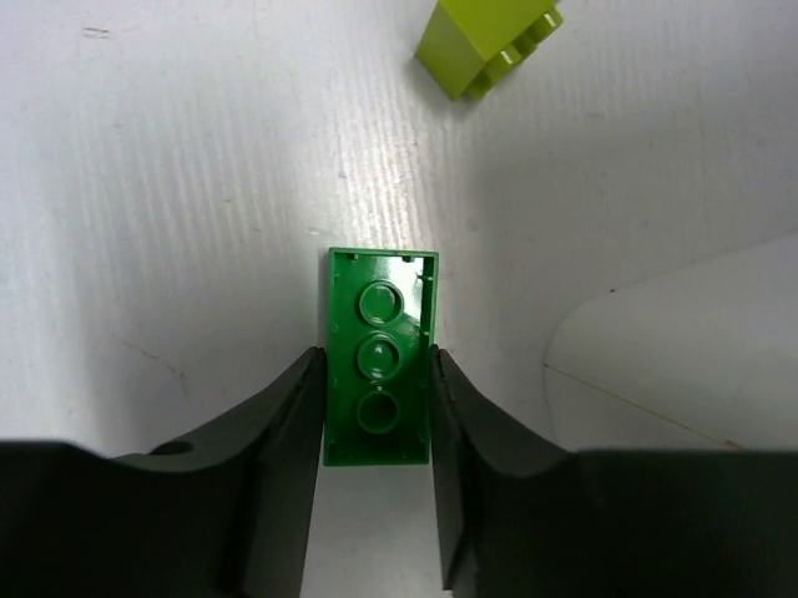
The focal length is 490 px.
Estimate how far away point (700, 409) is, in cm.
9.5
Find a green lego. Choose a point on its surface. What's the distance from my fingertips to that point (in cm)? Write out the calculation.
Where the fingertips would meet: pixel (378, 360), depth ≈ 14.9 cm
Green lego: pixel (380, 320), depth ≈ 14.5 cm
Ahead = object depth - fingertip depth = 14.5 - 14.9 = -0.4 cm
Right of the fingertips ≈ 0.1 cm
Down from the fingertips ≈ -1.2 cm
Straight-line distance = √(ahead² + right² + down²) = √((-0.4)² + 0.1² + (-1.2)²) = 1.3 cm
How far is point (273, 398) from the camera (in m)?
0.10
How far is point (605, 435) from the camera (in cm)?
12.9
